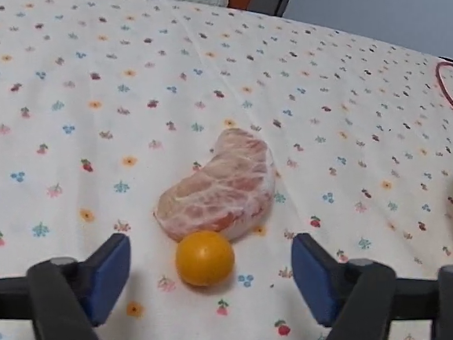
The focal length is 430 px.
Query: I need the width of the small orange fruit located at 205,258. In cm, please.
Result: 2.5 centimetres
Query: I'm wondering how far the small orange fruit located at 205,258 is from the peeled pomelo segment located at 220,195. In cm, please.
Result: 3.9 centimetres
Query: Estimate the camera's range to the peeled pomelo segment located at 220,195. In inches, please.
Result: 8.1 inches
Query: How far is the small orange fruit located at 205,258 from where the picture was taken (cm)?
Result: 17.5 centimetres
